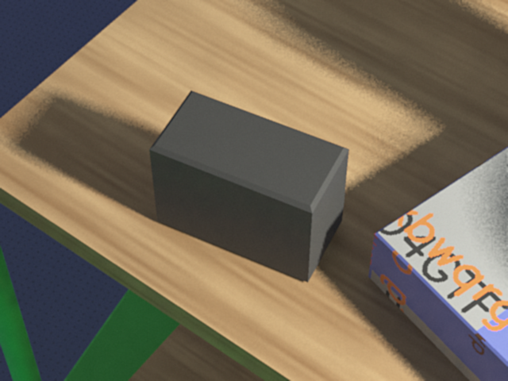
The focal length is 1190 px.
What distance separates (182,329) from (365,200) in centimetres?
30.0

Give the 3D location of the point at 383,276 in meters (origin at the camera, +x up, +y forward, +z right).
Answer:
(-0.029, 0.398, 0.044)

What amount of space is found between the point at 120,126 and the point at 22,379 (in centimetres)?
17.3

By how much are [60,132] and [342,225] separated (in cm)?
11.3

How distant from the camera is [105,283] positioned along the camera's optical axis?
174.4cm

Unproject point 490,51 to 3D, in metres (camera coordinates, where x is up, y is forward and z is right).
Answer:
(0.055, 0.473, 0.095)

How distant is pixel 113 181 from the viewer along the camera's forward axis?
434 mm

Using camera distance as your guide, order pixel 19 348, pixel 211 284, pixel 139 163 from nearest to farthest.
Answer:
pixel 211 284 → pixel 139 163 → pixel 19 348

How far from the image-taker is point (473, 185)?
1.307 feet

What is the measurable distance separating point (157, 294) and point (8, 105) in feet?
5.25

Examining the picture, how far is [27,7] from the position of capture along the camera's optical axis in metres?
2.09

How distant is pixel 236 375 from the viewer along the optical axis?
2.255 ft

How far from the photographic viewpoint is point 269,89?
0.46m

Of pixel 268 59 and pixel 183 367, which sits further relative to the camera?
pixel 183 367

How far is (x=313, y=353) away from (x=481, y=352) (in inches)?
2.22

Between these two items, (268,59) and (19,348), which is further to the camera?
(19,348)

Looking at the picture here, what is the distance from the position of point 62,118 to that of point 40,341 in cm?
127.7

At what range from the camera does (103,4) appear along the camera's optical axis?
6.884 feet

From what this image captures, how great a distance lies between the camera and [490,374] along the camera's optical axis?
14.53 inches

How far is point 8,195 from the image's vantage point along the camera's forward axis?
1.421 ft

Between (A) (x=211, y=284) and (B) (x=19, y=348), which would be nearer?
(A) (x=211, y=284)

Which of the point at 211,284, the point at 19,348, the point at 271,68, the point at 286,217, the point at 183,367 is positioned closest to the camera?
the point at 286,217

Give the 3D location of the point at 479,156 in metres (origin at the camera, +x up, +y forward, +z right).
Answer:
(0.013, 0.441, 0.084)
